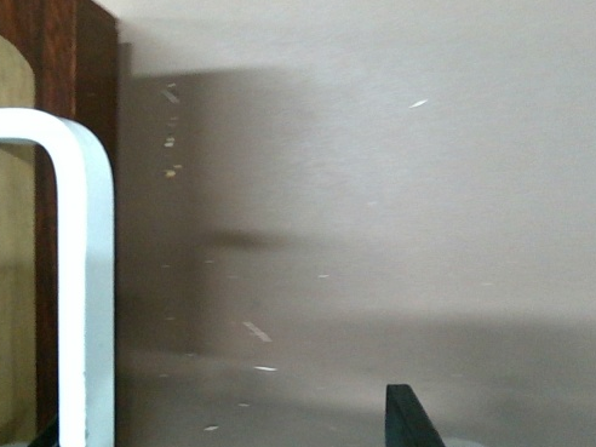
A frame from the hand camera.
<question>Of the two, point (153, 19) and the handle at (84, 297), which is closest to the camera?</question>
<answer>handle at (84, 297)</answer>
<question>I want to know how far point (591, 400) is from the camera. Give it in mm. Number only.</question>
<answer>229</answer>
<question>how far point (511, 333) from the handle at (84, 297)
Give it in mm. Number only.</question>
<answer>205</answer>
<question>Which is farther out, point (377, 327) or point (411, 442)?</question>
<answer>point (377, 327)</answer>
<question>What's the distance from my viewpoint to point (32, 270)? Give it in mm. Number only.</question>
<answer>137</answer>
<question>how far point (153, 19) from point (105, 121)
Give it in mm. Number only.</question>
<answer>66</answer>
